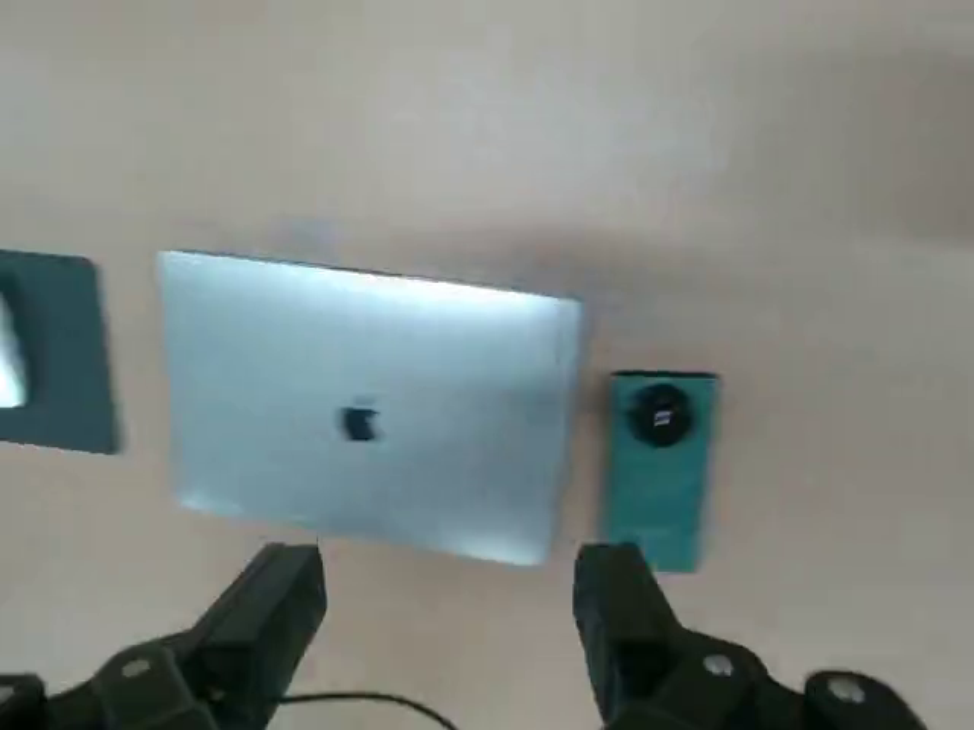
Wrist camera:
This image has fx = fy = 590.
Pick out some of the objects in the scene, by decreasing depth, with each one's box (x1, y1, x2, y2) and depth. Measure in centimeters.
- white computer mouse: [0, 292, 27, 408]; 46.2 cm
- dark gray mouse pad: [0, 251, 119, 453]; 45.3 cm
- silver laptop: [160, 251, 581, 564]; 42.5 cm
- teal smartphone: [600, 371, 720, 572]; 40.2 cm

